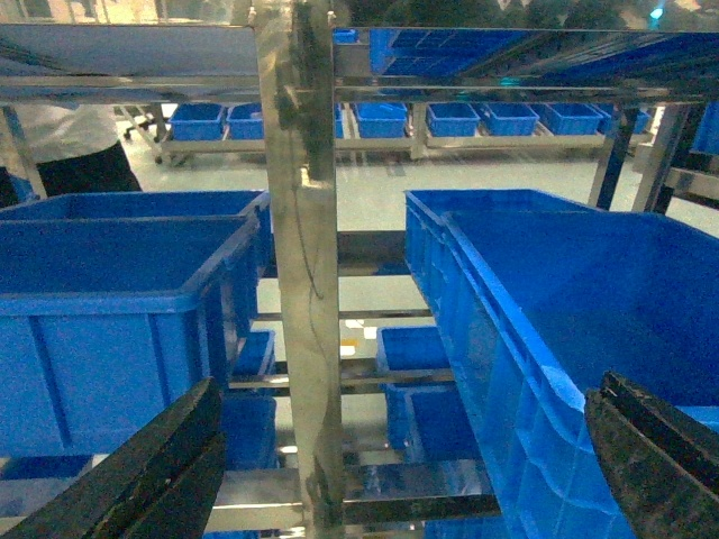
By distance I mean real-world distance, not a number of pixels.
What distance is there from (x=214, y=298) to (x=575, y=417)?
1.174 feet

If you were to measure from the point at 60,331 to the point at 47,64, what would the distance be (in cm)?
23.0

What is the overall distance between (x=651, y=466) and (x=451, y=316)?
0.530 m

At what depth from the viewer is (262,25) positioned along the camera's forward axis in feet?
0.703

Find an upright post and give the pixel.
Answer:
(299, 258)

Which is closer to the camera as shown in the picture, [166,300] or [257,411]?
[166,300]

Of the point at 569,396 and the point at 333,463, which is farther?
the point at 333,463

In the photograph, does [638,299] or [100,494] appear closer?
[100,494]

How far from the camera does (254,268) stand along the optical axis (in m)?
0.715

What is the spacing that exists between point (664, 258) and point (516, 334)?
1.449 ft

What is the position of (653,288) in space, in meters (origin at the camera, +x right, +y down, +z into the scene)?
(0.420, 0.012, 0.667)

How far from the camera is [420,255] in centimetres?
86.9

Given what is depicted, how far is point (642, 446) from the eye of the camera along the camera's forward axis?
3.18 inches

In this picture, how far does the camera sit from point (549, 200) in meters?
0.980

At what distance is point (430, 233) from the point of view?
75.0cm

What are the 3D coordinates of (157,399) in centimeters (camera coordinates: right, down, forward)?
(-19.9, 11.3, 42.6)

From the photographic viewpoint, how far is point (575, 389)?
0.891ft

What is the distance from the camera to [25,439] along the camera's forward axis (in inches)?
17.08
